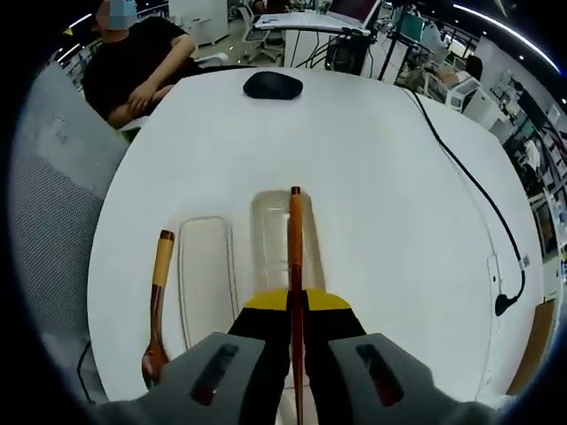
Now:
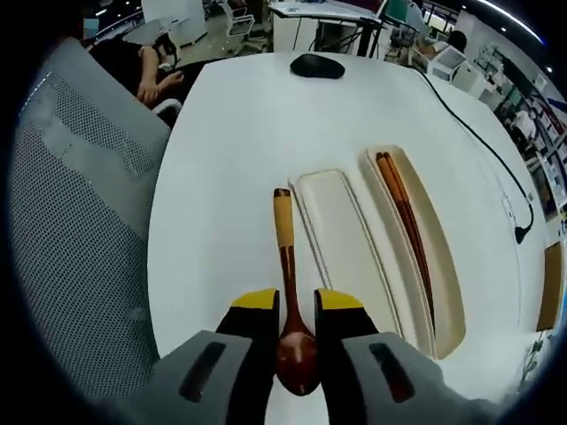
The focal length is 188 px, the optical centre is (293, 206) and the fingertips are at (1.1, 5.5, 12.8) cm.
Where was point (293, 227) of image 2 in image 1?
[168, 270]
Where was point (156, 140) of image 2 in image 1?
[113, 158]
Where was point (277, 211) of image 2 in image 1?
[158, 252]
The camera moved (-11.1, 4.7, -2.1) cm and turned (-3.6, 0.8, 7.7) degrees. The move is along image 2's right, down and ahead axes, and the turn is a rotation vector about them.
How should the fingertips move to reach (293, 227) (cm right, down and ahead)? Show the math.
In image 1: (168, 270)
Lens distortion: too large to triangulate
Depth ≈ 16.3 cm
Right of the camera = (x − centre x) × depth ÷ focal length = (293 − 293) × 16.3 ÷ 188 = 0.0 cm
Down from the camera = (y − centre y) × depth ÷ focal length = (227 − 206) × 16.3 ÷ 188 = 1.8 cm
From the fingertips = (right, down, depth) − fingertips = (0.0, 1.8, 16.3) − (1.1, 5.5, 12.8) = (-1.1, -3.7, 3.5) cm
Between the fingers? no
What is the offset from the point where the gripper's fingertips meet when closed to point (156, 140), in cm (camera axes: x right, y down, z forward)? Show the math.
In image 1: (113, 158)
Lens distortion: too large to triangulate
Depth ≈ 20.1 cm
Right of the camera ≈ -19.4 cm
Down from the camera ≈ -9.4 cm
From the fingertips = (right, down, depth) − fingertips = (-19.4, -9.4, 20.1) − (1.1, 5.5, 12.8) = (-20.5, -14.9, 7.3) cm
Between the fingers? no
